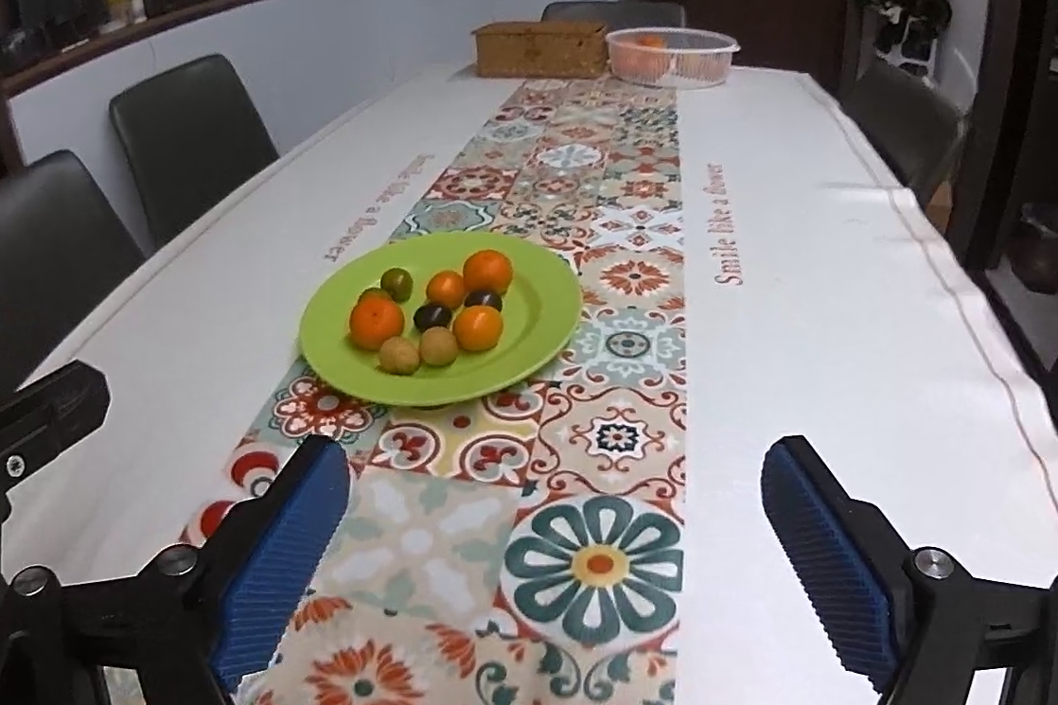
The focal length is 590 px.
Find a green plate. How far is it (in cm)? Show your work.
Pixel: (544, 300)
Edge pixels: (299, 342), (581, 295)
Span in pixels = sqrt((581 - 299)**2 + (342 - 295)**2) = 286 px
True span ~ 21.9 cm
Depth = focal length * true span / span in pixels = 590 * 21.9 / 286 = 45.2 cm
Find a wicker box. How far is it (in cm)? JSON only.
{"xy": [512, 48], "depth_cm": 110.0}
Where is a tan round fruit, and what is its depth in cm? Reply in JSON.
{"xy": [439, 347], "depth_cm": 39.5}
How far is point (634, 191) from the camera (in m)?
0.65
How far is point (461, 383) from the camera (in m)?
0.37
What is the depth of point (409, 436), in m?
0.35
